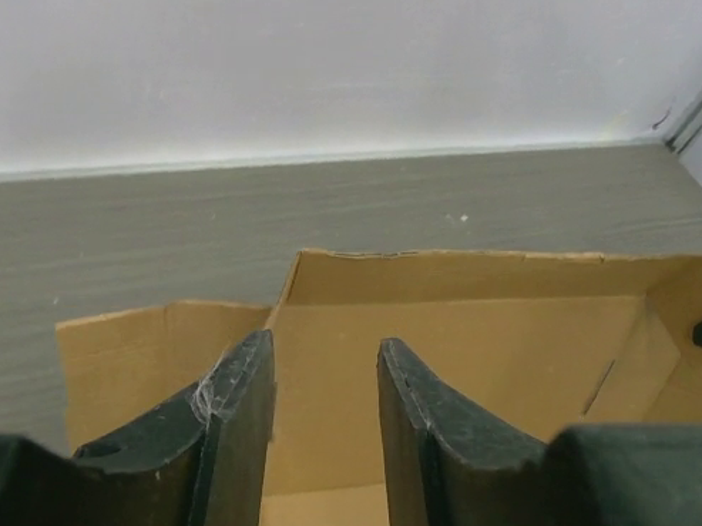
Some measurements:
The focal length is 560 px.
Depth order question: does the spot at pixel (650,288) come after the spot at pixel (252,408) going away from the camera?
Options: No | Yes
Yes
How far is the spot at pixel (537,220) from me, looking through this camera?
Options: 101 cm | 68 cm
68 cm
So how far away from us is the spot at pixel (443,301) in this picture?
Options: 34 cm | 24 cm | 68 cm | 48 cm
34 cm
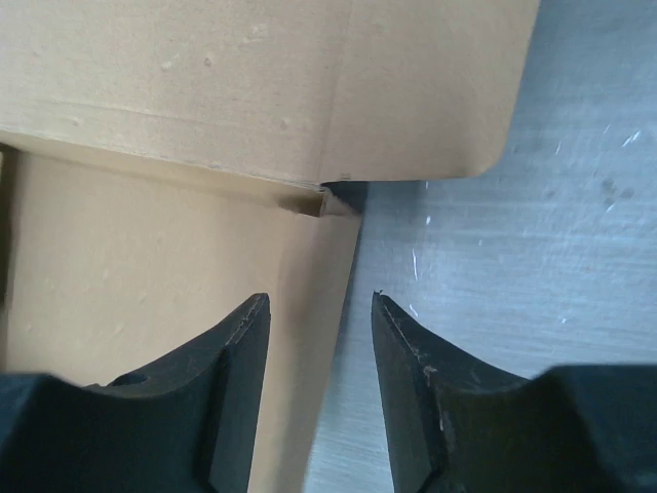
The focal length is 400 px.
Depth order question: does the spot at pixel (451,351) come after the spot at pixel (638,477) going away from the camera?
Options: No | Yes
Yes
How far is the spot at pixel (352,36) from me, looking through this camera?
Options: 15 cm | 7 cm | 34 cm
15 cm
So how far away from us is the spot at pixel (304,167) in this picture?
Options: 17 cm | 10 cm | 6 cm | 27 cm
17 cm
